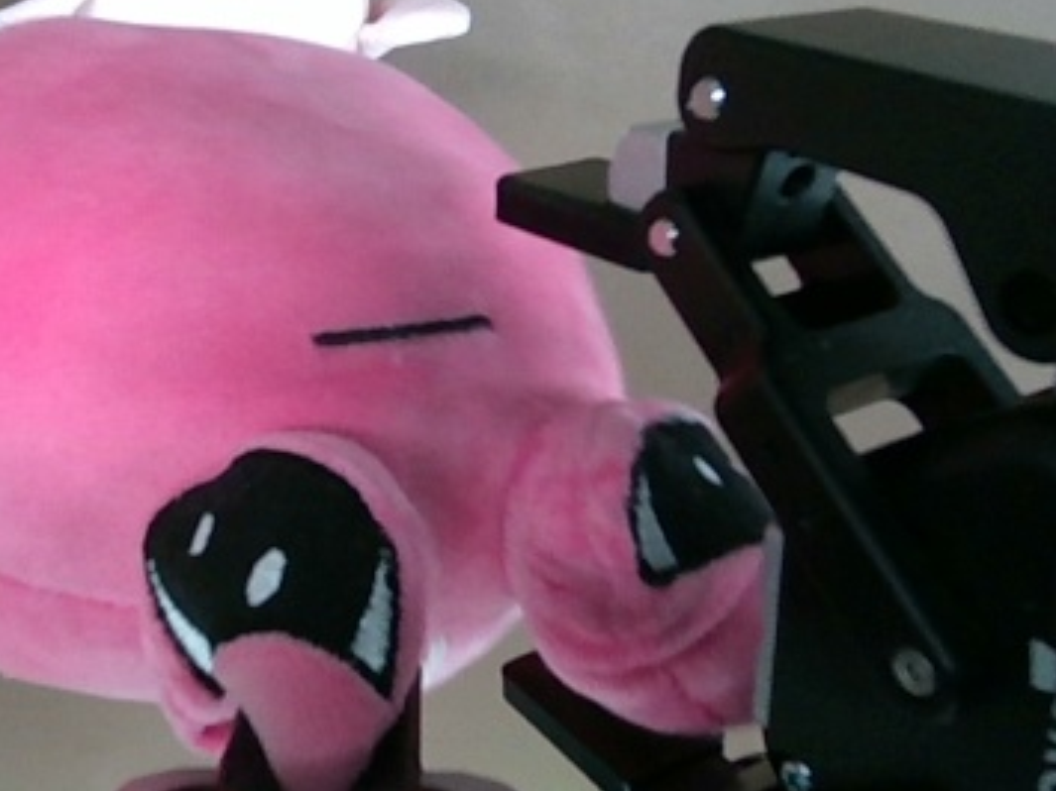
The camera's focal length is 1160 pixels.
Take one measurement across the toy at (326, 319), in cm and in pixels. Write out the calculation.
Actual span ≈ 11.9 cm
Edge pixels: (75, 689), (463, 119)
Span in the image = √((463 - 75)² + (689 - 119)²) = 690 px
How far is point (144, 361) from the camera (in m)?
0.177
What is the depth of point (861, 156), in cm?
13.0
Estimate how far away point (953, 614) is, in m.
0.127
